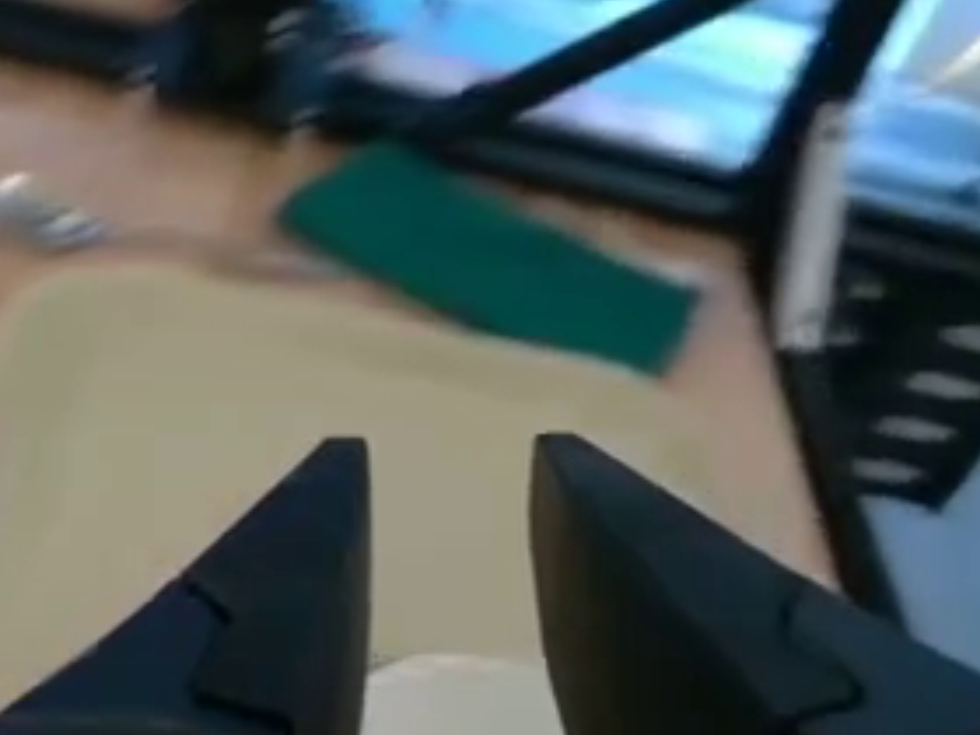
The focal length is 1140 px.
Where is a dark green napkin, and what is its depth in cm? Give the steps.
Position in the image: (498, 267)
Opposite edges: (317, 179), (672, 352)
Apparent size = sqrt((672 - 317)**2 + (352 - 179)**2) = 395 px
True size ~ 23.5 cm
Distance from the camera = focal length * true size / apparent size = 1140 * 23.5 / 395 = 67.8 cm
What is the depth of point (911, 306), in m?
0.756
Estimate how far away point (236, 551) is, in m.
0.078
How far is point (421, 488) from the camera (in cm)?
51.2
